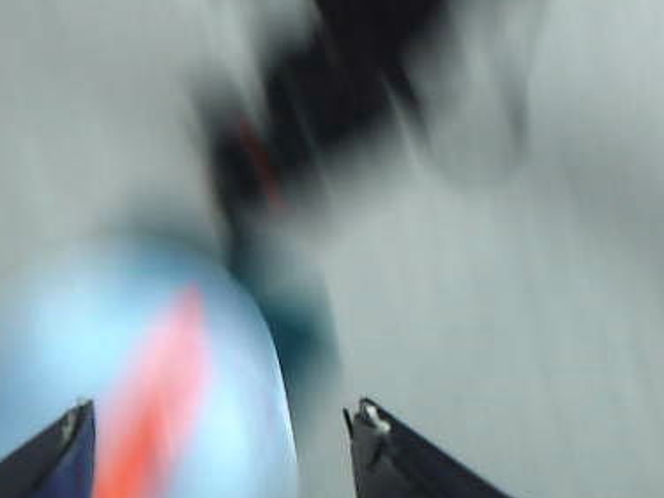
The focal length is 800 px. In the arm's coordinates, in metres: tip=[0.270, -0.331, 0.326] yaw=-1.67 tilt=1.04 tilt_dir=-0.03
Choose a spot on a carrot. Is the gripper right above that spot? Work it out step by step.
Carrot: pixel (150, 433)
Where the gripper would land: below the picture
Gap right in the picture ≈ -0.080 m
Gap up in the picture ≈ 0.159 m
Picture right, in the arm's axes = (cos(yaw), sin(yaw)) = (cos(-1.67), sin(-1.67)) = (-0.099, -0.995)
Picture up, in the arm's axes = (-sin(yaw), cos(yaw)) = (0.995, -0.099)
Move = gap right × picture right + gap up × picture up = -0.080 × (-0.099, -0.995) + 0.159 × (0.995, -0.099) = (0.166, 0.064) m
Goal = tip + move = (0.270, -0.331) + (0.166, 0.064) = (0.436, -0.267) m
Distance to move = √(0.166² + 0.064²) = 0.178 m
Lined up (within 0.02 m)? 0.178 ≥ 0.02, so no
